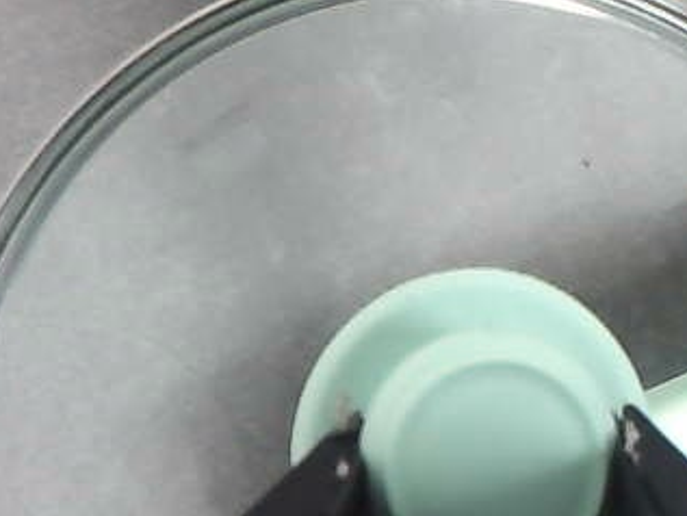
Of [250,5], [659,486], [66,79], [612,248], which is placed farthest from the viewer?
[66,79]

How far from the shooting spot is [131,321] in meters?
0.372

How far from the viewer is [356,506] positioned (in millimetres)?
107

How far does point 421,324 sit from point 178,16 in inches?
11.62

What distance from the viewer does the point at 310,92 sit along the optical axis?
0.360m

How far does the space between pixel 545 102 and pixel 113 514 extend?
0.695 ft

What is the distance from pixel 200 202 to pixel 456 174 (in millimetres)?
94

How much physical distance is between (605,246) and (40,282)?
207 millimetres

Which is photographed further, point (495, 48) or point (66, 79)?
point (66, 79)

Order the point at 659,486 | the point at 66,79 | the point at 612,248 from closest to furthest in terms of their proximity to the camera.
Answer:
the point at 659,486
the point at 612,248
the point at 66,79

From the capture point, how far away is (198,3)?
1.277ft

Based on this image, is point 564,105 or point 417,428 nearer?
point 417,428

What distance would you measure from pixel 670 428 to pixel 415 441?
181mm

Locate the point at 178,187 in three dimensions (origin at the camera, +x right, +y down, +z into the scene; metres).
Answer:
(-0.057, -0.025, 0.360)

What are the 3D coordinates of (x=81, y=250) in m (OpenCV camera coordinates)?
(-0.094, -0.003, 0.376)

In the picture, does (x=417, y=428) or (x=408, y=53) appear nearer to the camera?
(x=417, y=428)

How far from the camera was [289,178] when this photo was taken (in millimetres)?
365

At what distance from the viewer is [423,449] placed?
108mm

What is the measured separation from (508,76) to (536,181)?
4.1cm

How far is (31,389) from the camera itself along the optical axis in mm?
371

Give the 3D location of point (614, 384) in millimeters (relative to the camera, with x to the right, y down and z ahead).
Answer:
(33, 16, 118)

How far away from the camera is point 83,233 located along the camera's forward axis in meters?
0.377

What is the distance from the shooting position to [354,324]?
0.126 metres
